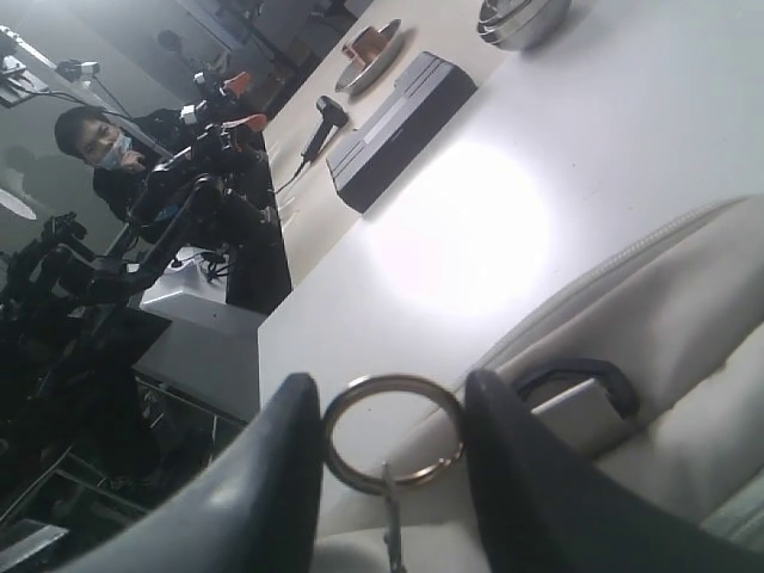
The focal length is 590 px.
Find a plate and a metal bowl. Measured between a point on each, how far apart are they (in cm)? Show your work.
Plate: at (355, 79), depth: about 157.8 cm
Metal bowl: at (518, 18), depth: about 80.3 cm
Offset in the image plane: about 30.1 cm
Depth offset = 157.8 - 80.3 = 77.5 cm
Total distance = sqrt(offset in the image plane^2 + depth offset^2) = sqrt(30.1^2 + 77.5^2) = 83.1 cm
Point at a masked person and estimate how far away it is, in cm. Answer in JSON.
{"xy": [103, 137], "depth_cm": 241.1}
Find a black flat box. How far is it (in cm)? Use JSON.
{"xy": [399, 125], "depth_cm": 94.3}
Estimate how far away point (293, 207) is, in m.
1.311
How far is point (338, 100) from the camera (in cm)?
168.4
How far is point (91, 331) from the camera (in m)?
1.486
